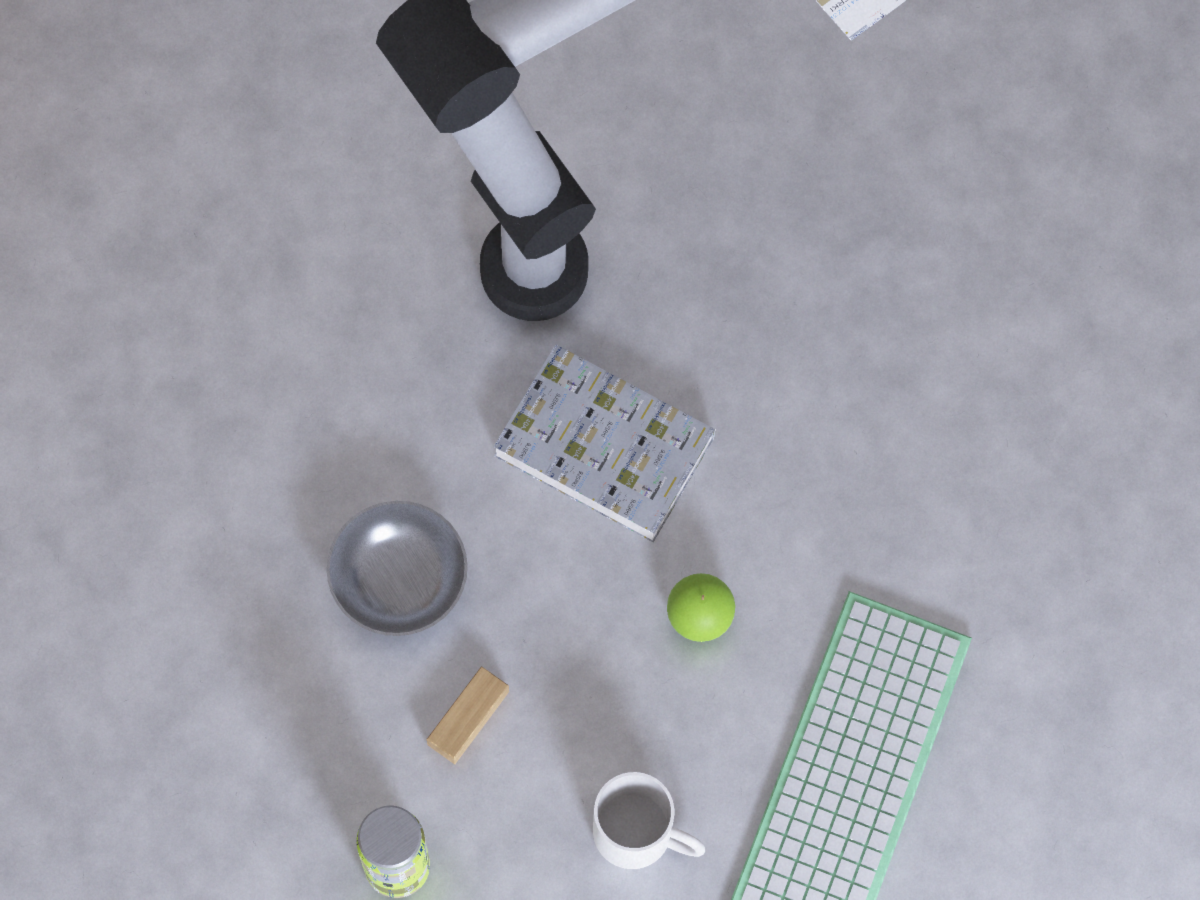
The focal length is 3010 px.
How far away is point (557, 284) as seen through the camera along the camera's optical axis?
3.064 metres

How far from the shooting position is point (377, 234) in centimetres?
311.6

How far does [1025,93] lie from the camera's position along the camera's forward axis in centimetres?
317.9

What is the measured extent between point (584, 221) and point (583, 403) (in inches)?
8.06

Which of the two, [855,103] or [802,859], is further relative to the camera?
[855,103]

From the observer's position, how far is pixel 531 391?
3031mm

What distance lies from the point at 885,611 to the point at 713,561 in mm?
179

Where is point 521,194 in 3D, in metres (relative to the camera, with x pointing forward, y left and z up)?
(2.805, 0.073, 0.238)

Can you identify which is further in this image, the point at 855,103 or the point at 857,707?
the point at 855,103

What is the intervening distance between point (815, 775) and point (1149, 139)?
0.779 m

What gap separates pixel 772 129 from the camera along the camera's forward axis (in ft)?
10.371

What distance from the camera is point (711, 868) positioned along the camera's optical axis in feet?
9.550

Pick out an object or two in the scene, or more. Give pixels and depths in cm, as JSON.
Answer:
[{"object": "bowl", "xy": [397, 568], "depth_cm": 299.8}, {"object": "block", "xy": [468, 715], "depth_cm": 292.7}]

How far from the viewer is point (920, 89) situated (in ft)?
10.428

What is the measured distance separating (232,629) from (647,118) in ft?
2.280

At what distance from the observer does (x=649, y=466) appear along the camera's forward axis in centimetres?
300.8

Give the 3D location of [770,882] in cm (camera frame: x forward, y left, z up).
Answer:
(289.0, -16.4, -41.6)
